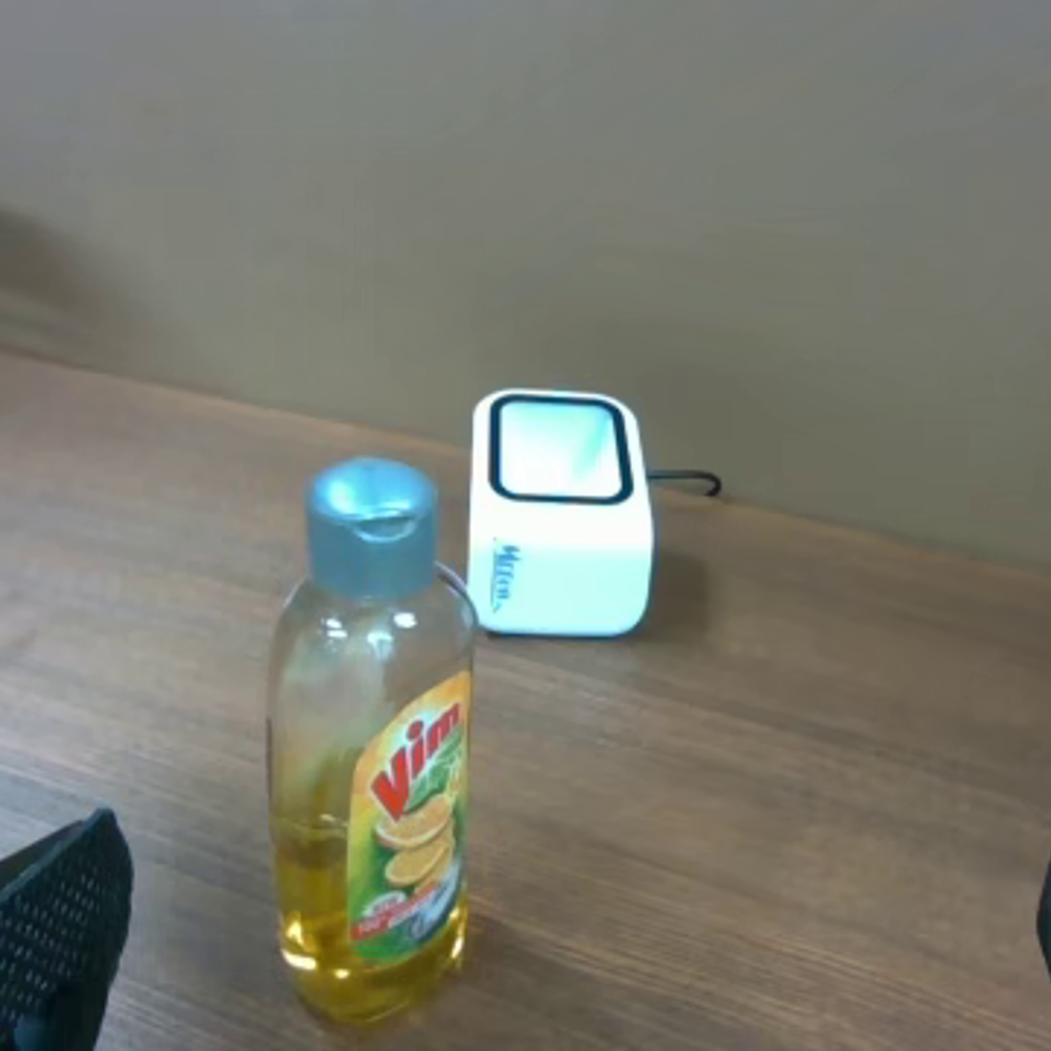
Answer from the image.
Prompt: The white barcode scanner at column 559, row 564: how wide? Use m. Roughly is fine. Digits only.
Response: 0.09

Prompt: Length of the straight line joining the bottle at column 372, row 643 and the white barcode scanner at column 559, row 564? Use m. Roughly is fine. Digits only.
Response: 0.23

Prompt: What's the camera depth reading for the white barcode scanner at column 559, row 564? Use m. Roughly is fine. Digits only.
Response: 0.45

